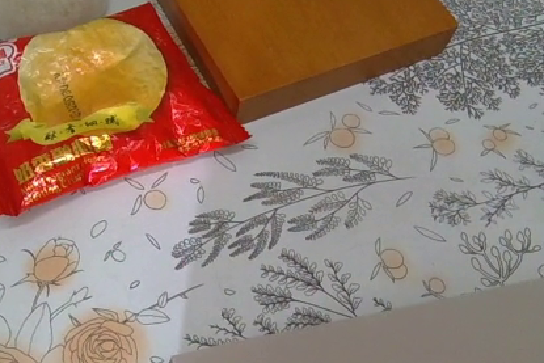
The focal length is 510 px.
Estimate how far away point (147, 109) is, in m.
0.20
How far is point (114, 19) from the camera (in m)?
0.22
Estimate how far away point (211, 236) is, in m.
0.20
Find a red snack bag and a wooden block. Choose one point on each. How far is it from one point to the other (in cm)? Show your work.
Red snack bag: at (79, 108), depth ≈ 20.6 cm
Wooden block: at (286, 22), depth ≈ 23.1 cm
Difference in the image plane ≈ 9.9 cm
Depth difference = 23.1 - 20.6 = 2.5 cm
Distance = √(difference in the image plane² + depth difference²) = √(9.9² + 2.5²) = 10.2 cm
